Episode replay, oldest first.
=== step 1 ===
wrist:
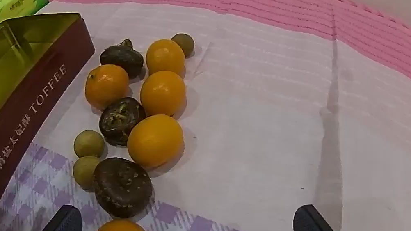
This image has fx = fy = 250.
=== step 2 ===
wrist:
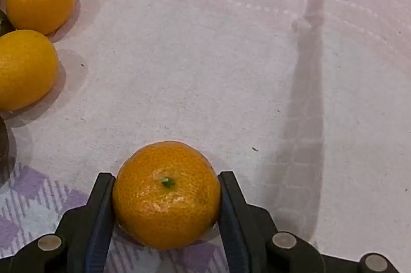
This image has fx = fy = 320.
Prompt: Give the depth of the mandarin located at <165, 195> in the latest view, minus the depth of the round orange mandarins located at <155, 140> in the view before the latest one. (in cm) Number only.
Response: -6.9

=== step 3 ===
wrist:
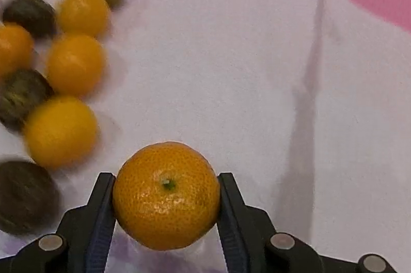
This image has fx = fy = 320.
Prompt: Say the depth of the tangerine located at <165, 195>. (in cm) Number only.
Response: 9.8

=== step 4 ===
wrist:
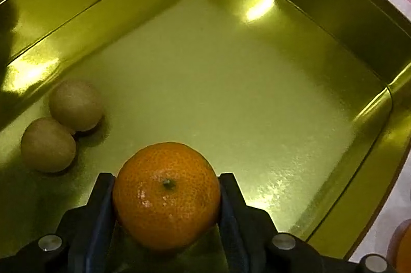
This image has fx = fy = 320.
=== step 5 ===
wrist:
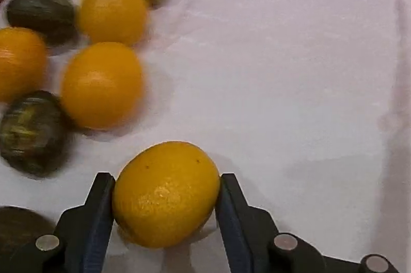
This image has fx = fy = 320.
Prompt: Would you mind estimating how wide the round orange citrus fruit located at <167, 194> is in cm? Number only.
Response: 3.9

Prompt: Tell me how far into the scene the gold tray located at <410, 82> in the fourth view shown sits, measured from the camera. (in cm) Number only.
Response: 13.8

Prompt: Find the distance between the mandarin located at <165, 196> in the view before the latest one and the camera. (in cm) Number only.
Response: 9.8

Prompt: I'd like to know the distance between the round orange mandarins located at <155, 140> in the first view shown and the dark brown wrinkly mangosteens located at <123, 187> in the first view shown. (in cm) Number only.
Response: 3.8

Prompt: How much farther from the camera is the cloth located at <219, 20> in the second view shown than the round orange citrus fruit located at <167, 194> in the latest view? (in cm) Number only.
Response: 7.2

